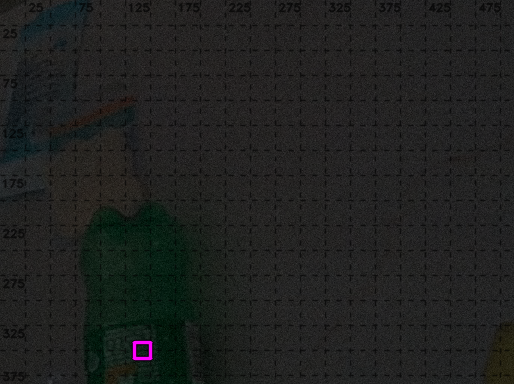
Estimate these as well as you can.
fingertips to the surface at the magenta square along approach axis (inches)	5.4
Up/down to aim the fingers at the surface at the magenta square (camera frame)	down
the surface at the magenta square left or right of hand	left
